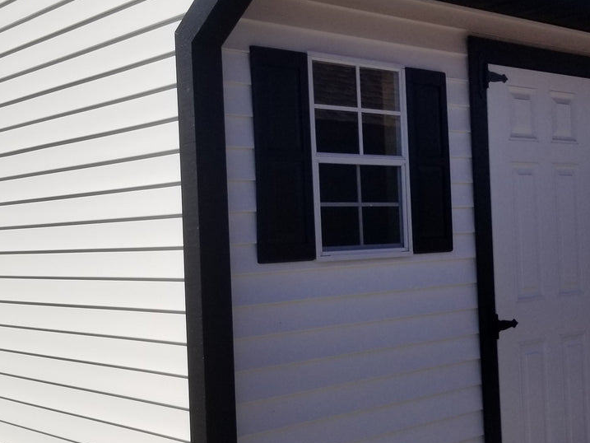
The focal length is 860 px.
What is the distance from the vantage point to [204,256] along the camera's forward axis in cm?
319

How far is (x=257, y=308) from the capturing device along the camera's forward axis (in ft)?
11.2

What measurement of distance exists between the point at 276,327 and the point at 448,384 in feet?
3.52

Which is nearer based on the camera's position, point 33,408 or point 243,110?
point 243,110

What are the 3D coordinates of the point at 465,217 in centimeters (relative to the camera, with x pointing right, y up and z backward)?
(85, 2, -422)

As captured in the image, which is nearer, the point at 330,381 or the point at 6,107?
the point at 330,381

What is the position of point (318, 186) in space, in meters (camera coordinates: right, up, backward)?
(0.10, 0.15, -3.63)

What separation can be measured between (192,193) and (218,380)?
2.29 feet

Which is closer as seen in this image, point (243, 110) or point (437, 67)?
point (243, 110)

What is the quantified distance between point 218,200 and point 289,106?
577mm

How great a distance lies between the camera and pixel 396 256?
12.7ft

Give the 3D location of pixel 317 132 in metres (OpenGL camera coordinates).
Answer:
(0.10, 0.38, -3.66)

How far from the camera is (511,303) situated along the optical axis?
4.41 m

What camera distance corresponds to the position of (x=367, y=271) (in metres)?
3.78

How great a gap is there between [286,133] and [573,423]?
2.45 m

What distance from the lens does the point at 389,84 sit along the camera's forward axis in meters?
3.95

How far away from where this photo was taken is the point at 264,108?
3.48 metres

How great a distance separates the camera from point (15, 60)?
4.55 meters

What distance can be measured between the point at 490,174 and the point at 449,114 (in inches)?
16.1

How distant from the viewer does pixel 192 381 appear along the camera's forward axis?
10.6 ft

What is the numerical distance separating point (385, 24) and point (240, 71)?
87 cm
